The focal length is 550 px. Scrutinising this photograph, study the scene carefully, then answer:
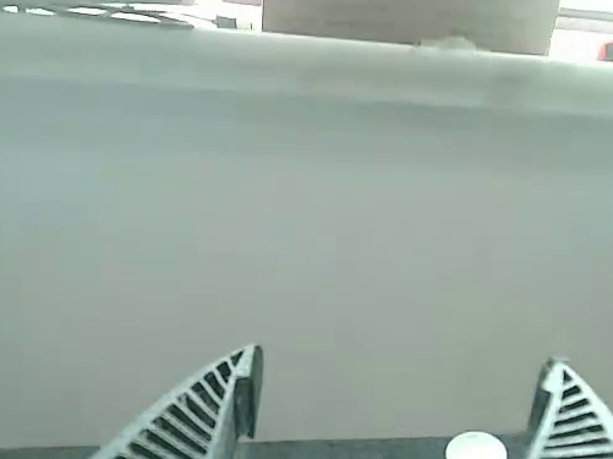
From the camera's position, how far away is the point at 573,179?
13.76 inches

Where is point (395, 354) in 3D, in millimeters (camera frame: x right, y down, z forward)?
(62, 86, 378)

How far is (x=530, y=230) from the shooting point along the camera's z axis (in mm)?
359

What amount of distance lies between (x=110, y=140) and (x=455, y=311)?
244 mm

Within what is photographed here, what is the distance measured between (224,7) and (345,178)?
0.391 feet

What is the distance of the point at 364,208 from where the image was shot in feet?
1.13

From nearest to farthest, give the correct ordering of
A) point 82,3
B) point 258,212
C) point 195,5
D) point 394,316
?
point 82,3 → point 195,5 → point 258,212 → point 394,316

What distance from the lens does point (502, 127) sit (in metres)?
0.34

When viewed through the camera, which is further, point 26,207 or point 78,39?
point 26,207

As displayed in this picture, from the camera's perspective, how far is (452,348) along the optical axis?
0.38 metres

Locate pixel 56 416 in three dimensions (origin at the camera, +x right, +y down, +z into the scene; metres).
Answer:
(-0.166, 0.125, 0.365)

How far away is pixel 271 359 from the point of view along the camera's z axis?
0.37 meters

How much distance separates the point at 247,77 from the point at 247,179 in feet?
0.20

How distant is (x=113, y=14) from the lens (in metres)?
0.29

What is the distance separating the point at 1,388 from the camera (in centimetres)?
35.6

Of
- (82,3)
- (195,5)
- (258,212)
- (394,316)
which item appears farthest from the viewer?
(394,316)

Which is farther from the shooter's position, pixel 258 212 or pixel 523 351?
pixel 523 351

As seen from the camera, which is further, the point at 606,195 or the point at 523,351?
the point at 523,351

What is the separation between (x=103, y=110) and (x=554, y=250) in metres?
0.29

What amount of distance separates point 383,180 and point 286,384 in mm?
155

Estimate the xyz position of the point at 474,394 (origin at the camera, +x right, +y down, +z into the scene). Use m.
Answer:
(0.121, 0.119, 0.393)

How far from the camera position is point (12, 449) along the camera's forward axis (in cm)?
37.0

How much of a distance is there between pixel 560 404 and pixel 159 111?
0.886 ft
